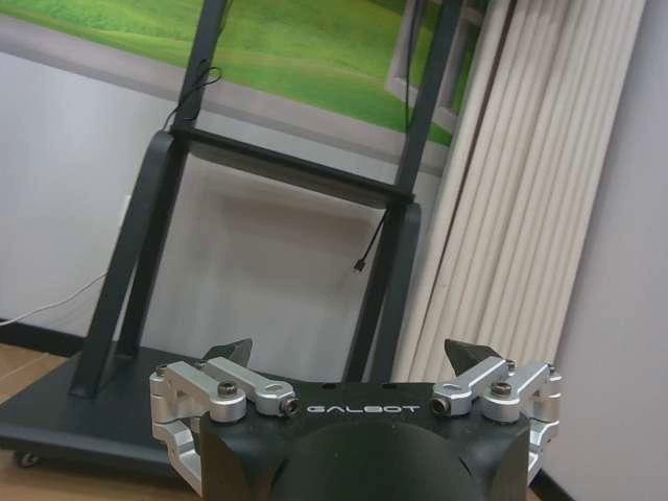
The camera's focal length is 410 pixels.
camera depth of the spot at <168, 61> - 101.5 centimeters.
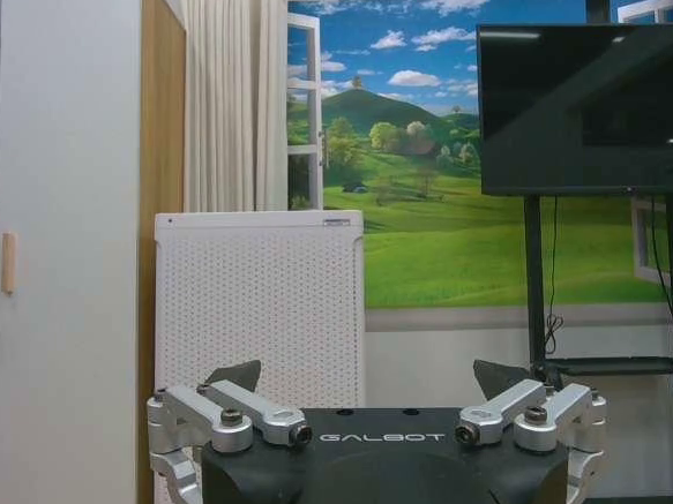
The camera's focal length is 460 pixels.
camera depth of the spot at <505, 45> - 148.4 centimeters.
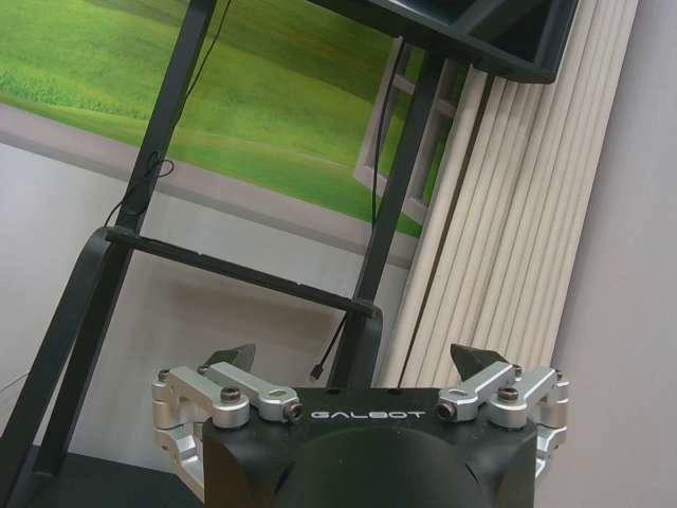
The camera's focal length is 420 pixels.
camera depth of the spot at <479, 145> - 95.3 centimeters.
